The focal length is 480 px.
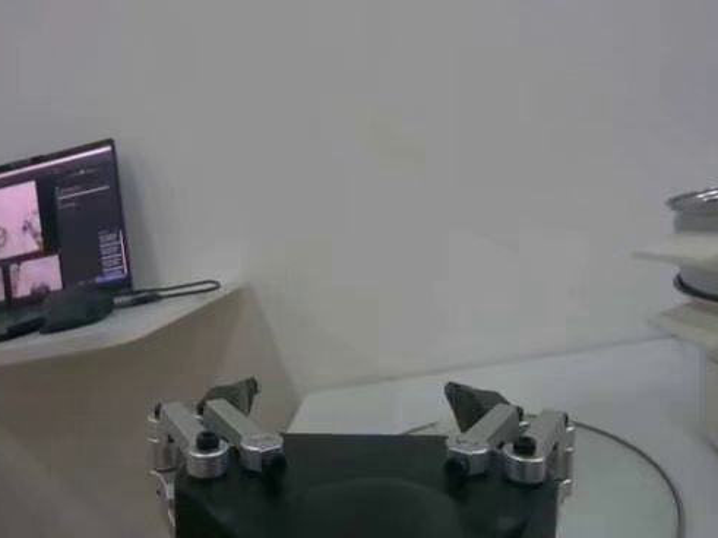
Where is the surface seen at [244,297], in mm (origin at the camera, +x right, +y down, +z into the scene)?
(-189, 47, 785)

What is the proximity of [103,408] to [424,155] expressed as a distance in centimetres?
71.1

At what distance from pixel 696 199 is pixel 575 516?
284mm

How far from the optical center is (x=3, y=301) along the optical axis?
763 millimetres

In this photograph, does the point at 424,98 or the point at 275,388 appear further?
the point at 275,388

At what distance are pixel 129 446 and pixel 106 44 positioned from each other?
2.274 ft

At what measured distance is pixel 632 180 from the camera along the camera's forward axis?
2.261 ft

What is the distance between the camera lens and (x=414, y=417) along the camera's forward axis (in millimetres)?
604

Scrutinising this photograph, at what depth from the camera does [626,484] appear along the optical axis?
1.356ft

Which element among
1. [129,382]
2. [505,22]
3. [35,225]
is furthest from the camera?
[129,382]

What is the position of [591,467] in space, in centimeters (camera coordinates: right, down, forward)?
(21.1, 18.1, 44.6)

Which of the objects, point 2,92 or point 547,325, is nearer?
point 547,325

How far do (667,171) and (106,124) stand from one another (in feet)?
2.815

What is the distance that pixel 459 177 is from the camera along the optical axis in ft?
2.357

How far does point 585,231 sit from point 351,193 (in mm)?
344

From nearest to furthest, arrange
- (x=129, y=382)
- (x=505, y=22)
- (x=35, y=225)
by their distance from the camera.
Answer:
1. (x=505, y=22)
2. (x=35, y=225)
3. (x=129, y=382)

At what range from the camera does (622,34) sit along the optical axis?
668 millimetres

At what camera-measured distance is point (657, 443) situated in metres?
0.462

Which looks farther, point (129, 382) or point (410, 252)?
point (129, 382)

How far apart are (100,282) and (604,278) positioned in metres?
0.767

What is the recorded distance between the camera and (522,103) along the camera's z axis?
0.695m

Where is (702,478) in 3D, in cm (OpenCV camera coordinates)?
(28.1, 17.2, 40.5)

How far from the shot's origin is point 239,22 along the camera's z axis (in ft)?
2.396
